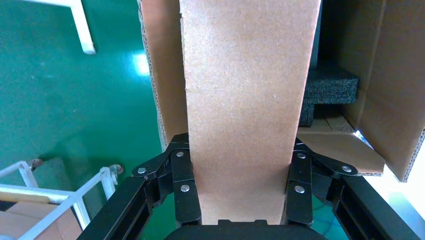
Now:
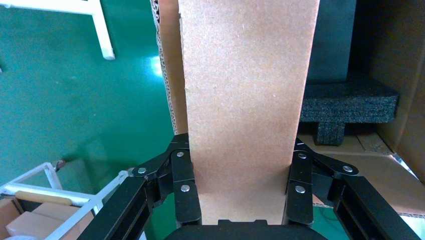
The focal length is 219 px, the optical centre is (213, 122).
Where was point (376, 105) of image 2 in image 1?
[340, 87]
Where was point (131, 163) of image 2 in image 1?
[113, 160]
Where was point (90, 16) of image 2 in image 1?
[68, 8]
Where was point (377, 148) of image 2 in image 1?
[343, 128]
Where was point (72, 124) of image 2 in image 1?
[50, 121]
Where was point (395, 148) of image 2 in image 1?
[357, 125]
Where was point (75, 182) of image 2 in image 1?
[53, 180]
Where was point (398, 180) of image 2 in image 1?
[357, 150]
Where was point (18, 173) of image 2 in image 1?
out of view
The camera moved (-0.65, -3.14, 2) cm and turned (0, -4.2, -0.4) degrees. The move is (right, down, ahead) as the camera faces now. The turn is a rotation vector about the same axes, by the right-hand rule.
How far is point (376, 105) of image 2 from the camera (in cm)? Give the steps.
Same point in image 1: (340, 87)
Lens distortion: small
With the camera's turn undone = (340, 87) rotated by (0, 4.2, 0.4) degrees = (363, 86)
Disparity in y = 86 − 105 = -19 px
Pixels from centre = 86 − 122 = -36 px
Depth = (focal length × move down − pixels from centre × move ahead) / disparity = (219 × (-3.14) − (-36) × 2) / (-19) = (-687.66 − (-72)) / (-19) = -615.66 / (-19) = 32.4 cm
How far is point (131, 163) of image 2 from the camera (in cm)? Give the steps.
Same point in image 1: (113, 160)
Lens distortion: small
With the camera's turn undone = (113, 160) rotated by (0, 4.2, 0.4) degrees = (132, 158)
Disparity in y = 158 − 163 = -5 px, too small to triangulate
Estimated depth ≈ 157.2 cm
